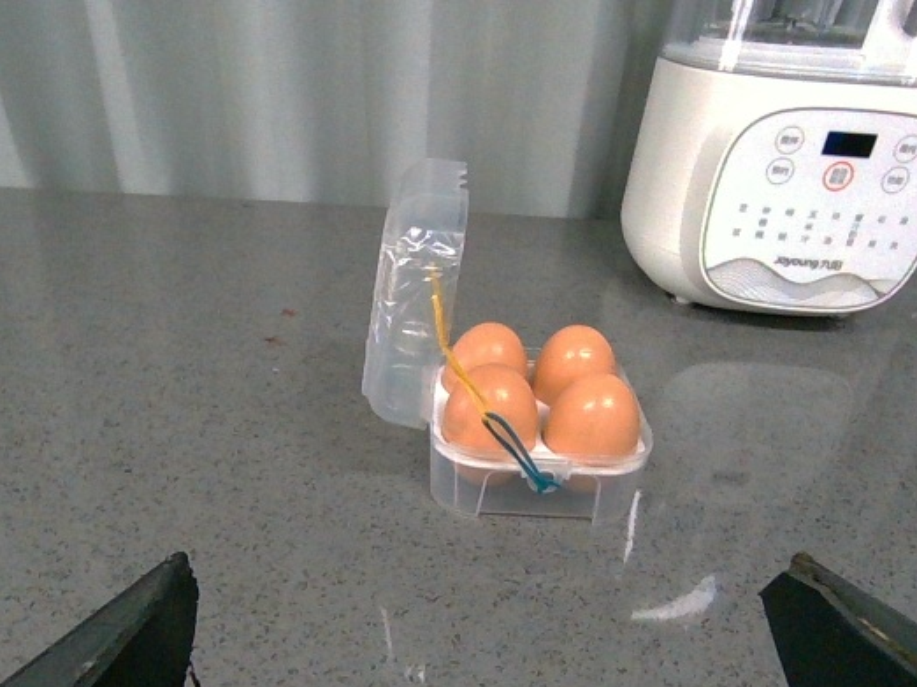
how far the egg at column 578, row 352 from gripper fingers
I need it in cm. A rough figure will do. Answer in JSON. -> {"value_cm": 26}
